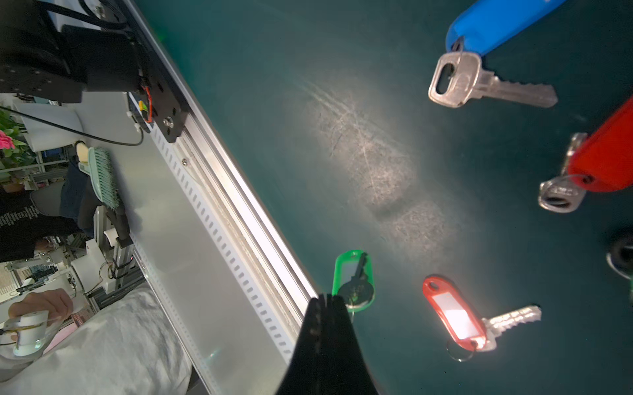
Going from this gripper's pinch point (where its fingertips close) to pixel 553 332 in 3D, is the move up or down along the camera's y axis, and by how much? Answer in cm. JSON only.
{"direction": "down", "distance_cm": 2.5}

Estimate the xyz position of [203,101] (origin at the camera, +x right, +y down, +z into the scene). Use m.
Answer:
(-0.123, -0.091, 0.244)

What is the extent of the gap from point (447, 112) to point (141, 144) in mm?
434

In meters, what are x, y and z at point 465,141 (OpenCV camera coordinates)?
(0.084, -0.026, 0.124)

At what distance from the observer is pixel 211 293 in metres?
0.373

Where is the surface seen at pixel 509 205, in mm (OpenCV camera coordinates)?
(106, 8, 121)

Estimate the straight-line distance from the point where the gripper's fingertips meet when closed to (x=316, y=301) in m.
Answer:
0.012

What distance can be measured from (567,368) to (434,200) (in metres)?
0.114

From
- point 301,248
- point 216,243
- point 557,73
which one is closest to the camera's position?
point 557,73

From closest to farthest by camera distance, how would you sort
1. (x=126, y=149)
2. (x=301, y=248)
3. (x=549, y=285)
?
(x=549, y=285) → (x=301, y=248) → (x=126, y=149)

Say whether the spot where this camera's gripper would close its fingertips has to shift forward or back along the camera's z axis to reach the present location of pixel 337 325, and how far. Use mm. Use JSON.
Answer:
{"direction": "back", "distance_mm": 20}

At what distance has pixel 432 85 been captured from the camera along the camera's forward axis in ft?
0.411

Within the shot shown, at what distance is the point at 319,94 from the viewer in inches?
6.51

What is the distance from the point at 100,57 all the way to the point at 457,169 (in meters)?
0.357

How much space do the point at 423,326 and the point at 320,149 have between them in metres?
0.151

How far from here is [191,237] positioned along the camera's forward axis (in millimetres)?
355

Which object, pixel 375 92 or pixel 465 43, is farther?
pixel 375 92

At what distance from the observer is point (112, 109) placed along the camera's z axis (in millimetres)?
389

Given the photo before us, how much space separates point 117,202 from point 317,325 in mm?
600

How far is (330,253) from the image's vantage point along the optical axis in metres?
0.203

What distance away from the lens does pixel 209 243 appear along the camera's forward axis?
1.065 feet

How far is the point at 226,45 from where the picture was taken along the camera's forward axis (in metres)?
0.203

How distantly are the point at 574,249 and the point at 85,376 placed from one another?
0.939 metres

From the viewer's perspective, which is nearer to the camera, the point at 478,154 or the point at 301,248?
the point at 478,154

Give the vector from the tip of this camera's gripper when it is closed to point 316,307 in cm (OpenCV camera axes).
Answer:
(-0.4, -0.9, -1.0)

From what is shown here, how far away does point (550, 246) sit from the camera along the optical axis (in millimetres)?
117

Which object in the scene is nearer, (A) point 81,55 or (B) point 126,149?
(A) point 81,55
